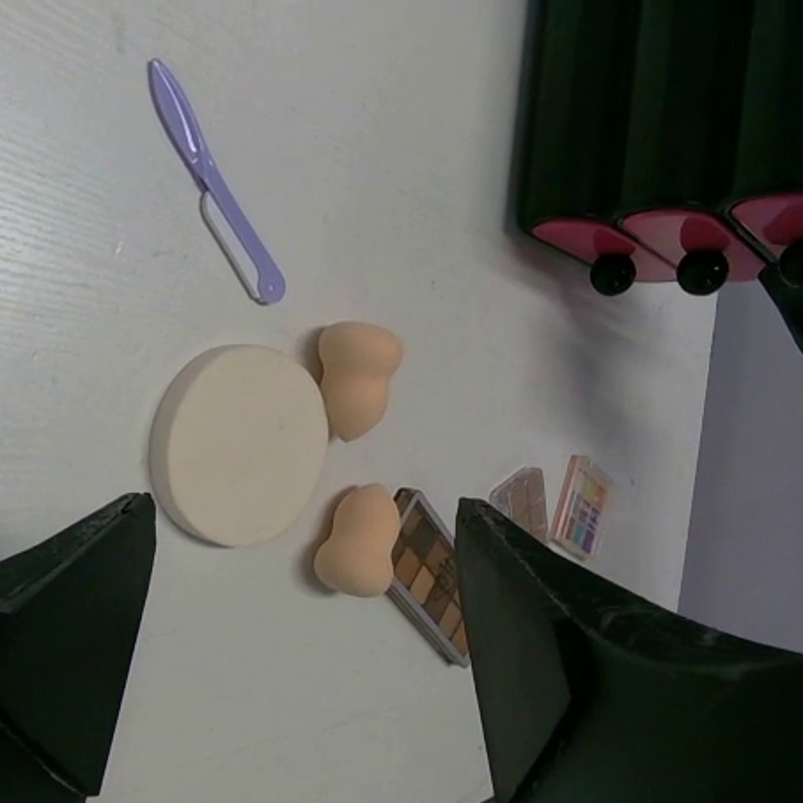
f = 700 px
Is the tool tip left of the brown palette at x=424, y=585? -> yes
How far does the hand have to reach forward to get level with the brown palette at x=424, y=585? -> Roughly 11.0 cm ahead of the tips.
